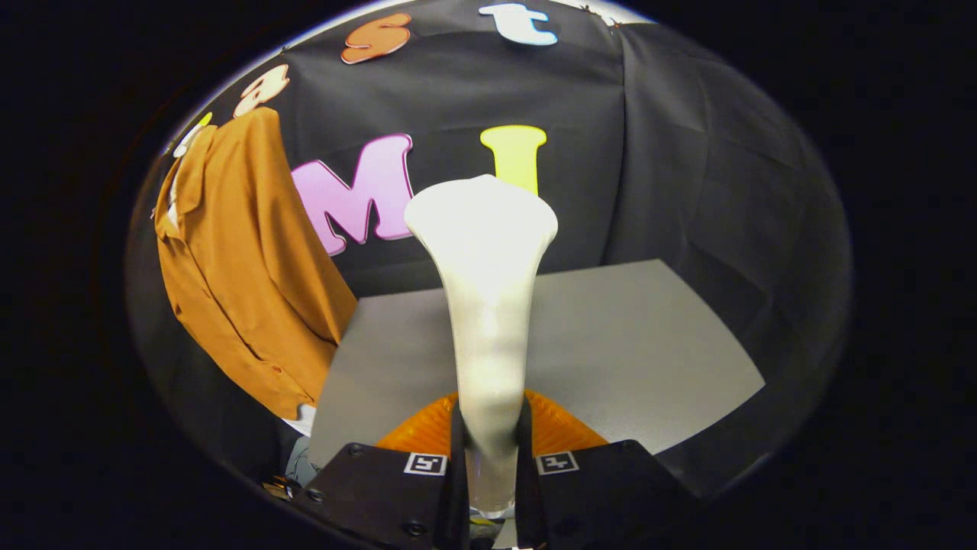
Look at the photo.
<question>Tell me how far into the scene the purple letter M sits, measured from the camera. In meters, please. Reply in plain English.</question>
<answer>Roughly 0.525m.</answer>
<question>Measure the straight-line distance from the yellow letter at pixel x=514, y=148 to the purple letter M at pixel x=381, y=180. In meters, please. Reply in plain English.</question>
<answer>Roughly 0.349m in a straight line.</answer>
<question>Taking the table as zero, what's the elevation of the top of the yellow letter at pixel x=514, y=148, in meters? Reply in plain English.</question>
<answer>Its top is 0.258m up.</answer>
